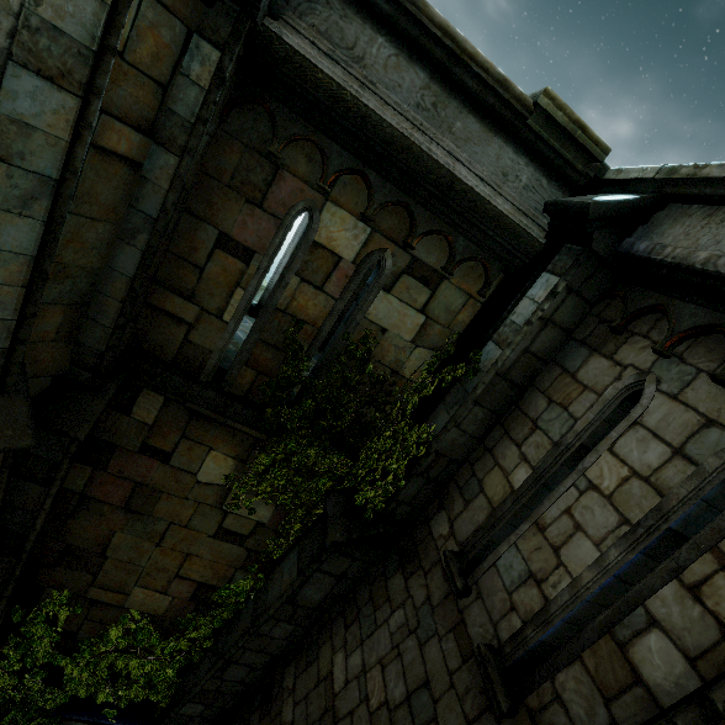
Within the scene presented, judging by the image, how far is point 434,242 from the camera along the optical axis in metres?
4.63

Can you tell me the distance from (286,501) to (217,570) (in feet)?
5.28

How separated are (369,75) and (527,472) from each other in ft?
13.5

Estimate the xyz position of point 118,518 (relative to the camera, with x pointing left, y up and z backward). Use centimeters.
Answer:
(337, -216, -538)

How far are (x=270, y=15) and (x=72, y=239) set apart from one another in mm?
2589

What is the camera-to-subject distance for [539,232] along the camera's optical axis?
4.52m

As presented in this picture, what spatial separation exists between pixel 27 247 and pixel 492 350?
434 cm

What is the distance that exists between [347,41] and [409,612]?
5.74 metres

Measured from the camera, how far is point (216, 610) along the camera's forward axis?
597cm

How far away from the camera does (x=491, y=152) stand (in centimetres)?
422

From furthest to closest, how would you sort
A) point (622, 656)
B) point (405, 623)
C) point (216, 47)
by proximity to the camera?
point (405, 623)
point (216, 47)
point (622, 656)

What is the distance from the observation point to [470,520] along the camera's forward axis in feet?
13.7

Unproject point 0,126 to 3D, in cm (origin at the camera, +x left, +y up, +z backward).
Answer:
(230, 150, -254)

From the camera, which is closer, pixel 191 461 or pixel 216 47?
pixel 216 47

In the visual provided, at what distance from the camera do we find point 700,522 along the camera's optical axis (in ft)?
8.75

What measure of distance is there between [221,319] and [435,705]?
14.6 feet

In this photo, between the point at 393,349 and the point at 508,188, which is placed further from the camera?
the point at 393,349

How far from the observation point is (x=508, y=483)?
3.97 m

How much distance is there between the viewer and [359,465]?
545 cm

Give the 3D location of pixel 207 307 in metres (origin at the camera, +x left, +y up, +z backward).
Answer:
(1.81, 0.64, -4.62)

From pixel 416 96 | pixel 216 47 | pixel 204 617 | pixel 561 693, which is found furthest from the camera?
pixel 204 617

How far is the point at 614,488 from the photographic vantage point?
3.04m

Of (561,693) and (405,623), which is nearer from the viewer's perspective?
(561,693)
